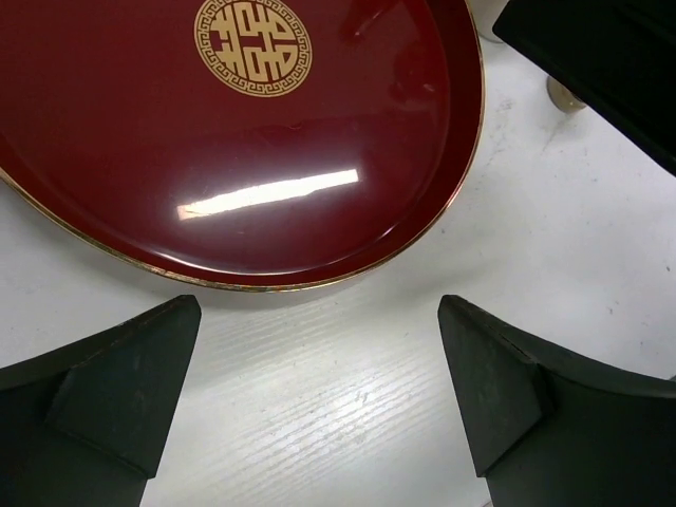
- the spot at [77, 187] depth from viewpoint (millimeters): 199
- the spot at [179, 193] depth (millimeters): 217
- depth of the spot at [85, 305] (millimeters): 196
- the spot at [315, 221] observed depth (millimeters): 243
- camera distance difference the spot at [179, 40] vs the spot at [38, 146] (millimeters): 33
